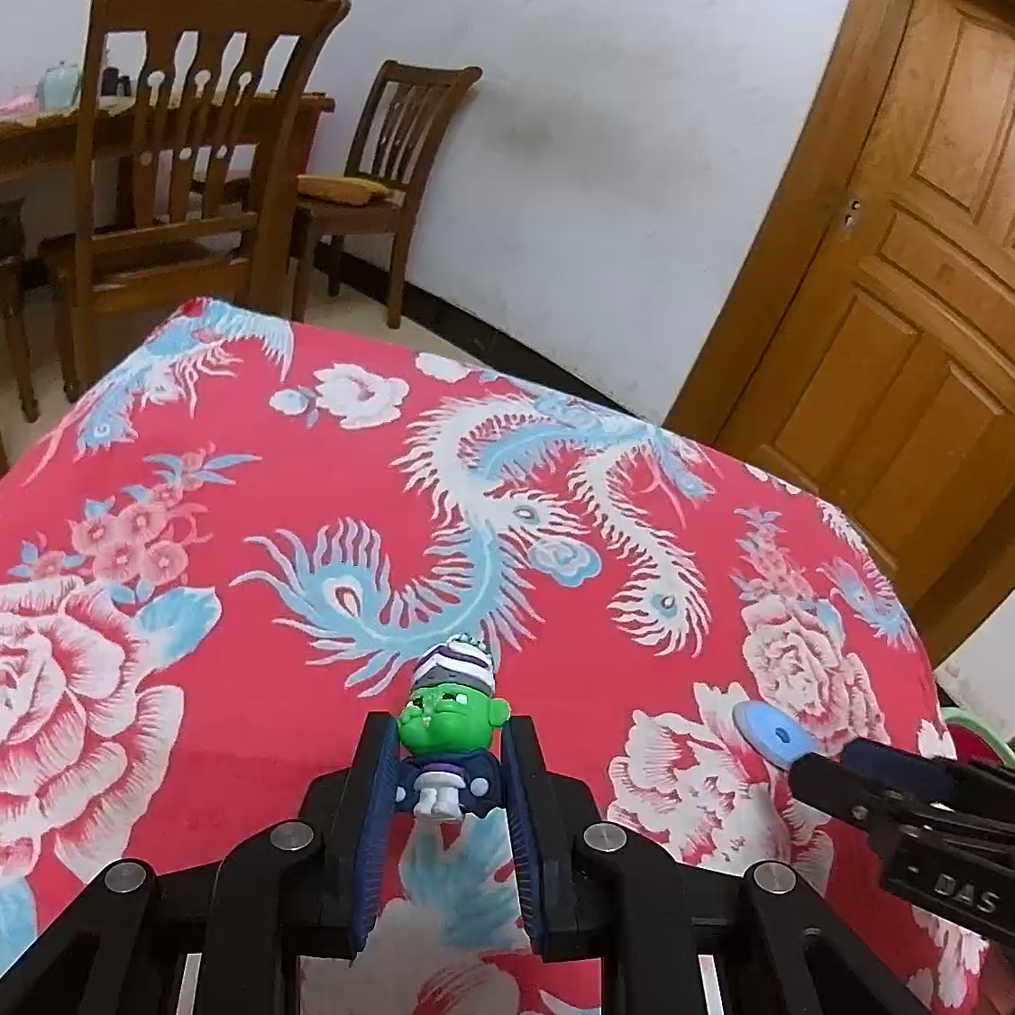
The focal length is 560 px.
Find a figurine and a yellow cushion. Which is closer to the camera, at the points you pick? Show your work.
Figurine: pixel (449, 719), depth ≈ 11.8 cm
Yellow cushion: pixel (349, 191), depth ≈ 126.4 cm
Depths: 11.8 < 126.4
Closer to the camera: figurine
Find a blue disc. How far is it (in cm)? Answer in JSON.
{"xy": [774, 736], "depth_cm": 21.4}
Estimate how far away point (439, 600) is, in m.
0.224
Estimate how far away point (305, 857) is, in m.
0.073
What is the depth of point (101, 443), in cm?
23.4
